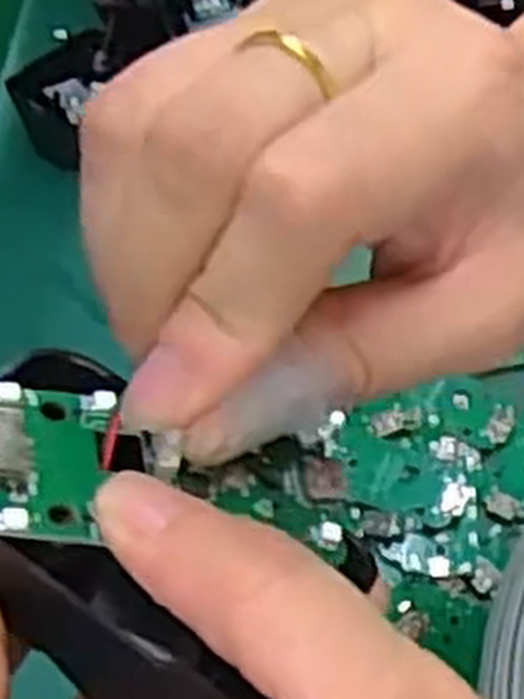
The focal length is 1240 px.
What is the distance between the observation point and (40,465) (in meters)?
0.192

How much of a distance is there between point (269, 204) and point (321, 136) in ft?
0.039

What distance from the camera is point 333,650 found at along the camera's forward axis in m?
0.166

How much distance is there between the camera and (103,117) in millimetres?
198

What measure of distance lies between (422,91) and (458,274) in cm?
3.5

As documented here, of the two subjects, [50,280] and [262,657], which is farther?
[50,280]

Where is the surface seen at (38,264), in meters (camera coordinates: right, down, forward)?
(-0.109, -0.040, 0.627)

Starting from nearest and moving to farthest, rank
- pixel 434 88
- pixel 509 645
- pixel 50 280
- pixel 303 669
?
pixel 303 669 → pixel 434 88 → pixel 509 645 → pixel 50 280

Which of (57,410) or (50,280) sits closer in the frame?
(57,410)

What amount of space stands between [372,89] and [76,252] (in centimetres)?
47.0

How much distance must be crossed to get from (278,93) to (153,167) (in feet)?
0.068

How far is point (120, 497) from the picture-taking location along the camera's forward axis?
184 millimetres

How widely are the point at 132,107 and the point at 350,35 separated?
3.4 cm

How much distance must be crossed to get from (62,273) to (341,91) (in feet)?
1.509

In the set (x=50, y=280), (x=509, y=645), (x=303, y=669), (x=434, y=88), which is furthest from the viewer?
(x=50, y=280)

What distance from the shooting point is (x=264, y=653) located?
0.551 feet

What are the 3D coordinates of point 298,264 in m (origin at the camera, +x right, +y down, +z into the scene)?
(0.005, -0.012, 0.179)

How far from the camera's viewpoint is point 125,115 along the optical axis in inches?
7.71

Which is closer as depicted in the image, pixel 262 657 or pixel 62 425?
pixel 262 657

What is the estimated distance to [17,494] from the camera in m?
0.187

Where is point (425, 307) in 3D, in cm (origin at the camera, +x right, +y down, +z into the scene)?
(2.7, -0.7, 20.8)

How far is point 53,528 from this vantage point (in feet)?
0.606

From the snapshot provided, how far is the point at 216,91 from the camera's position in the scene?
18.2 cm
